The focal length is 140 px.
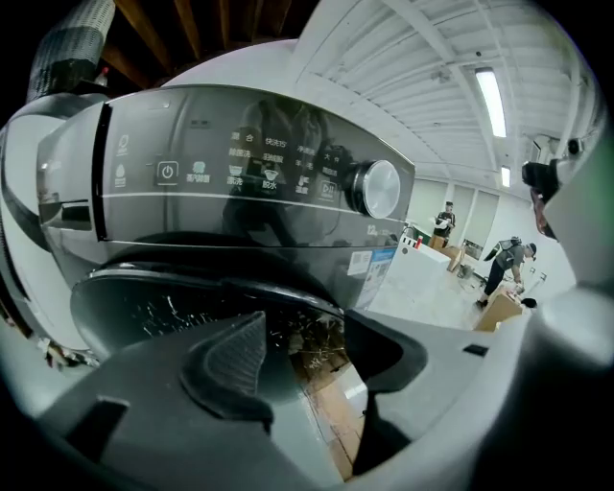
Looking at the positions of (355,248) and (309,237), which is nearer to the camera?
(309,237)

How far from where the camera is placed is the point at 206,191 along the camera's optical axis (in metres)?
0.101

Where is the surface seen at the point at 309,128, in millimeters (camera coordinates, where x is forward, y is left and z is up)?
(113, -4, 105)

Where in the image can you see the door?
(191, 308)

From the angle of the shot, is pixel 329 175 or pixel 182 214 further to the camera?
pixel 329 175

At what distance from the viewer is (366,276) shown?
20.9 centimetres

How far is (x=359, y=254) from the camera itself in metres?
0.186

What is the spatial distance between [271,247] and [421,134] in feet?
14.733

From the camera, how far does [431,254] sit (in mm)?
1901

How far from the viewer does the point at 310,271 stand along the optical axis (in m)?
0.165

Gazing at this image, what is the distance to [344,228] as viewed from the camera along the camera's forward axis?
0.532 ft

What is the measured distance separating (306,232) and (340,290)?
0.104m

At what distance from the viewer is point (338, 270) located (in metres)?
0.182

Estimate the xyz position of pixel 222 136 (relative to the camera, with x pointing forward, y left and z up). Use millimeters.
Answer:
(91, 66, 86)

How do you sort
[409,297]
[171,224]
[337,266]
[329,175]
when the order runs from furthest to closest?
[409,297] → [337,266] → [329,175] → [171,224]

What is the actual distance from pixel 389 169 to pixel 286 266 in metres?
0.156

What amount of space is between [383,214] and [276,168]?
0.125 m

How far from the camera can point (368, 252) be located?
192 mm
